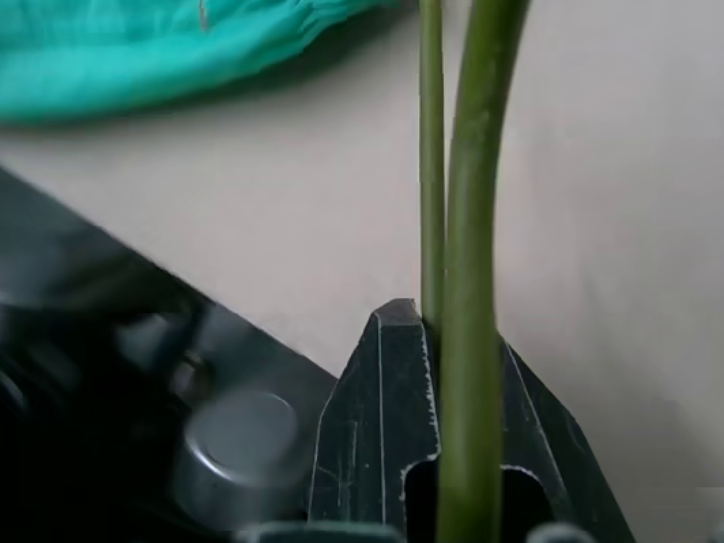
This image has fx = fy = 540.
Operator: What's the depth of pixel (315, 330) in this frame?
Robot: 6.7 in.
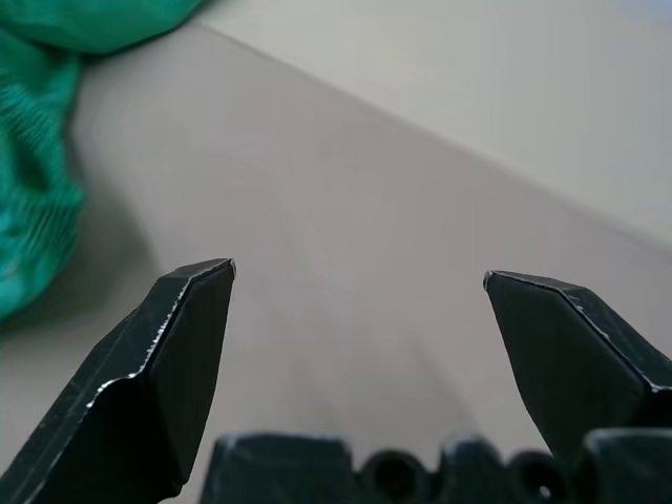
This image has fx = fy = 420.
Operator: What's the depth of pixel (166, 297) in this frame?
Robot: 2.7 in.
